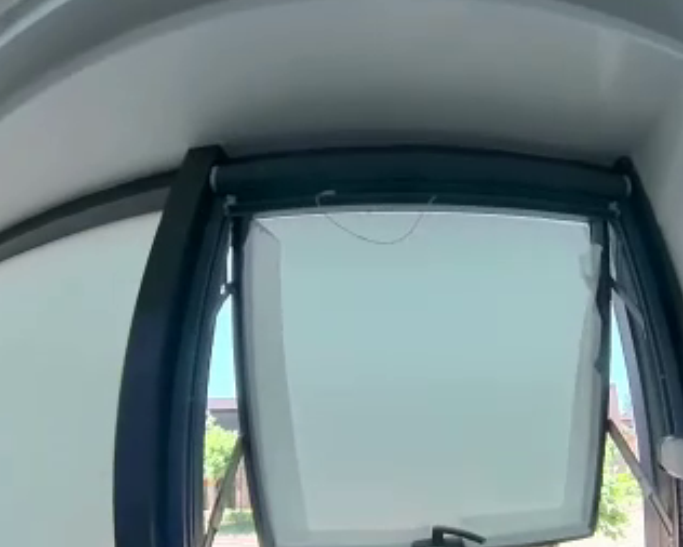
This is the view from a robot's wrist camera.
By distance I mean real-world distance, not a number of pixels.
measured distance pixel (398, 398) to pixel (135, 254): 721 millimeters
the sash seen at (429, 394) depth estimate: 625 millimeters
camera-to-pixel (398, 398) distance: 633 millimeters
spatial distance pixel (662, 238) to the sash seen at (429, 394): 583 millimeters
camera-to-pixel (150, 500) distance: 384 millimeters
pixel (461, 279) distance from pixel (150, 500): 681 millimeters
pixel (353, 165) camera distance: 639 millimeters
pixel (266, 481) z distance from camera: 640 millimeters
